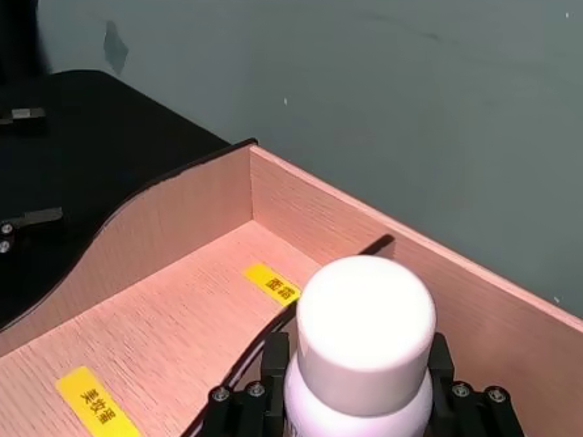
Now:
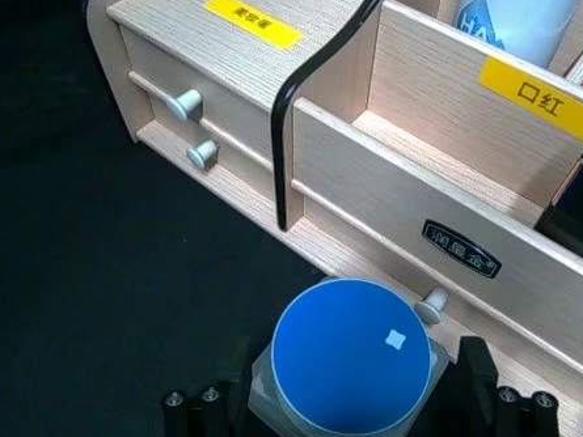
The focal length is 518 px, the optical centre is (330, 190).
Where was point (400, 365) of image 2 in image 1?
out of view
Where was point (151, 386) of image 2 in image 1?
out of view
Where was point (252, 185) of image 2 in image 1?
out of view
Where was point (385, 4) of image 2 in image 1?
hidden
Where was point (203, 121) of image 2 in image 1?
out of view
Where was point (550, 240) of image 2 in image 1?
out of view
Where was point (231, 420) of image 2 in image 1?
on the gripper
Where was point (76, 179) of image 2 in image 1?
out of view
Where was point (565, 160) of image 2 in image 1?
out of view
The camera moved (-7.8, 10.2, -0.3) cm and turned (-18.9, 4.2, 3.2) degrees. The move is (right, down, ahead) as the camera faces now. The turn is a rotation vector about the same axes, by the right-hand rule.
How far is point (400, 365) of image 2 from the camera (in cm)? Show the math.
Same point in image 1: out of view, so can't triangulate
Depth ~ 16.9 cm
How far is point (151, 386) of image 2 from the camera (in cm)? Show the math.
Same point in image 1: out of view, so can't triangulate
Depth ~ 21.4 cm
